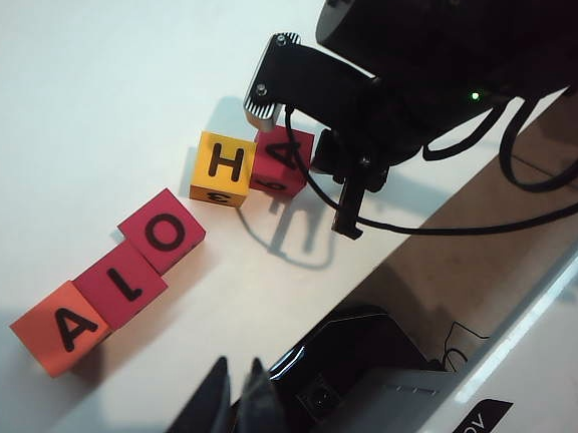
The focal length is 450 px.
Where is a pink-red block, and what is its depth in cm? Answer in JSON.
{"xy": [162, 230], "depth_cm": 37.5}
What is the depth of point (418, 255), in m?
1.317
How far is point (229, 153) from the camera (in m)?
0.404
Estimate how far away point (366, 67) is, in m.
0.259
